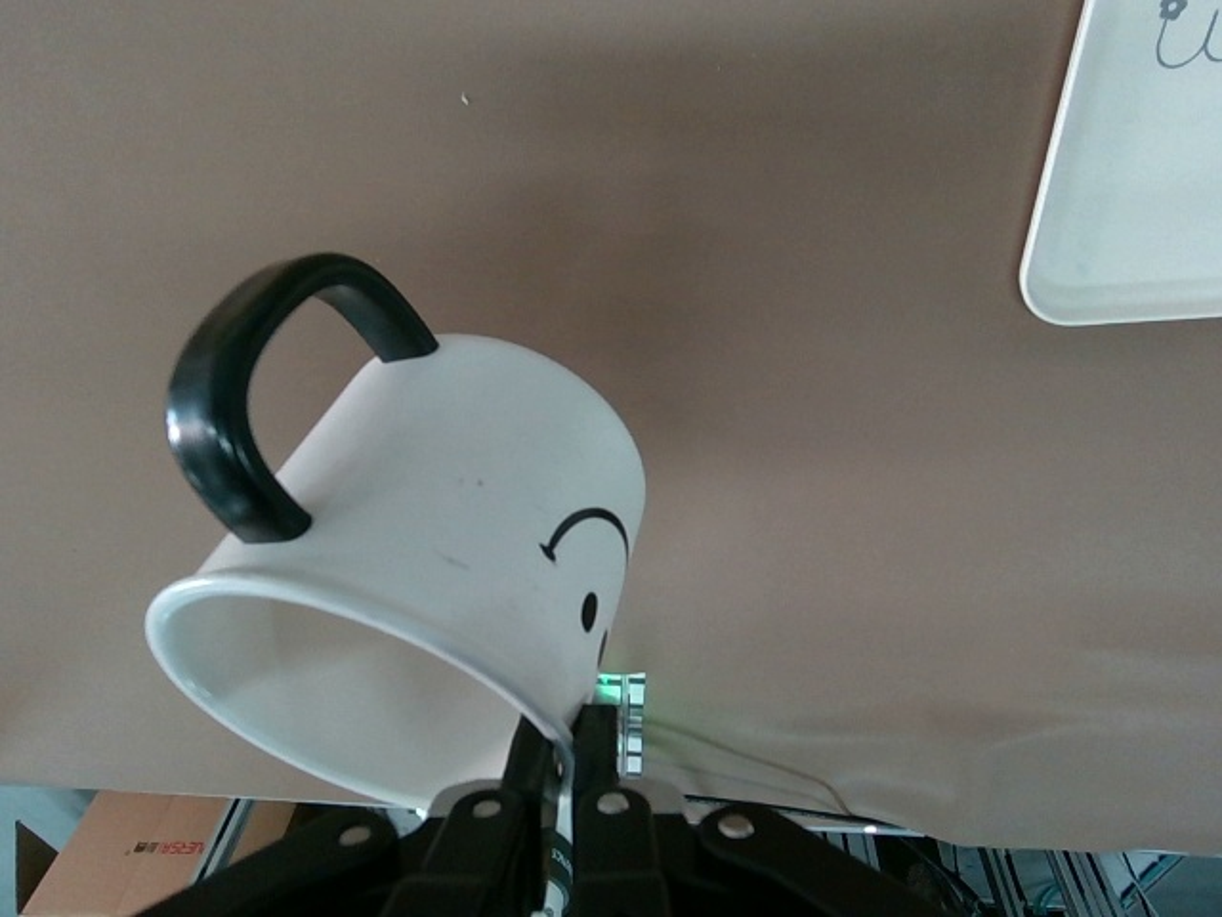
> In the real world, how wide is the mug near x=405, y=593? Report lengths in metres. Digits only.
0.091
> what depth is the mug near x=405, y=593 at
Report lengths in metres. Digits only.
0.125
